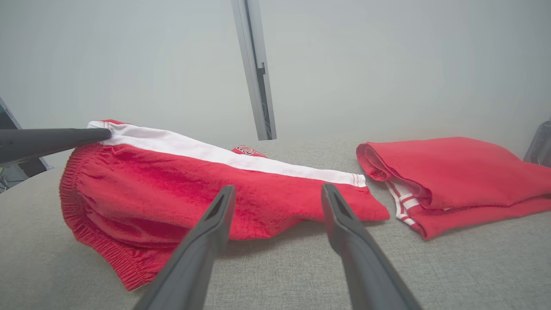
lens-to-folded red garment at (451, 172) distance: 23.9 cm
point (97, 166)–point (143, 78) distance: 65.3 cm
point (352, 201)-point (330, 119) closer to camera: point (352, 201)
estimated depth of point (264, 33): 61.1 cm
point (97, 166) camera distance: 18.4 cm
point (143, 78) z distance from camera: 69.0 cm
point (301, 44) distance to camera: 61.8 cm
Euclidean distance point (306, 61) to the folded red garment at (451, 172): 53.4 cm
